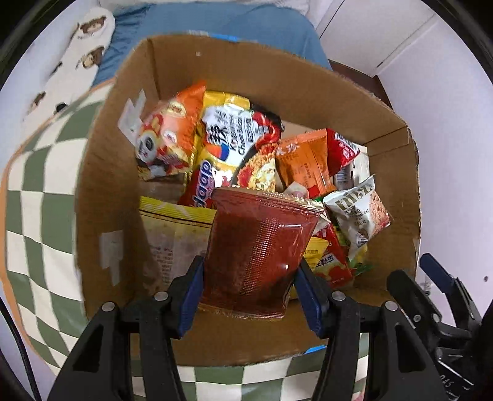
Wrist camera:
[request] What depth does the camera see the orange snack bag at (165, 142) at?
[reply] 5.3 inches
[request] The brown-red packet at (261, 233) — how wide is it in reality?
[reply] 2.1 inches
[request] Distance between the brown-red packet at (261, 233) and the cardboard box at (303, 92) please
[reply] 6.5 inches
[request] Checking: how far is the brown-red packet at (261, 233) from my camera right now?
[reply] 3.9 inches
